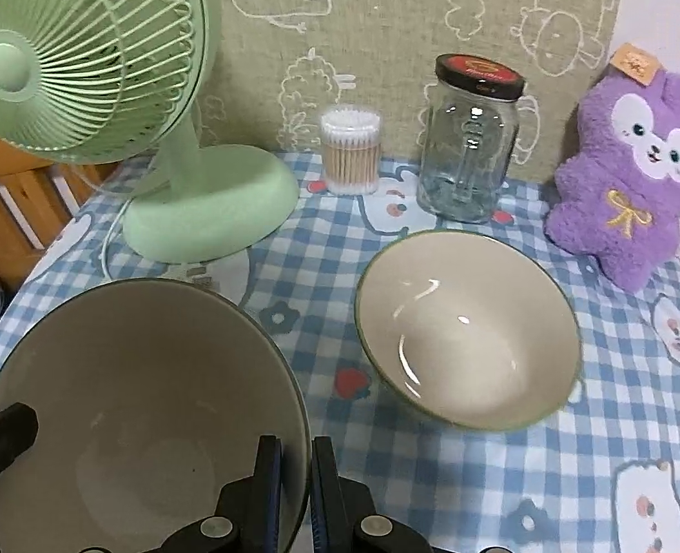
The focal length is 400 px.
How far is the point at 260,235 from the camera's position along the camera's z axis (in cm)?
33.2

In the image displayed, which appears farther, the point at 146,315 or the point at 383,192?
the point at 383,192

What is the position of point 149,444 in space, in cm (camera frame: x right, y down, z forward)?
(-8.3, 7.2, 14.8)

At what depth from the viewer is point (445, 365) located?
22.8 centimetres

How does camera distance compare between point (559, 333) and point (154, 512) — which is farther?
point (559, 333)

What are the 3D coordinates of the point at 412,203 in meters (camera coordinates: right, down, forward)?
(0.068, -0.070, 0.369)

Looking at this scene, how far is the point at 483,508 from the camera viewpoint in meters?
0.187

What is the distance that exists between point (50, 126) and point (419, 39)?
309 millimetres

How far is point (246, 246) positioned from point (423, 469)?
0.220m

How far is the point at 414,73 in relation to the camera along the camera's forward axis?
346 millimetres

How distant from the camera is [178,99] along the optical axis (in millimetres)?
202

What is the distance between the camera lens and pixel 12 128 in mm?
179

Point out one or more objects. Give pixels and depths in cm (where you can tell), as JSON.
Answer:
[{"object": "green desk fan", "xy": [69, 41], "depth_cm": 13.8}, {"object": "cotton-swab tub", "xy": [351, 151], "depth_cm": 34.0}, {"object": "purple plush toy", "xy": [630, 164]}, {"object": "glass jar", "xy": [472, 144]}]

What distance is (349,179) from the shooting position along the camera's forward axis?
14.29 inches

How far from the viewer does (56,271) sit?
1.022 ft

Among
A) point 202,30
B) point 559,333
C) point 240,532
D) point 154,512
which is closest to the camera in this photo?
point 240,532

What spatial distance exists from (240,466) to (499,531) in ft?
0.503

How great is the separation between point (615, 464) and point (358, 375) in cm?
19.5
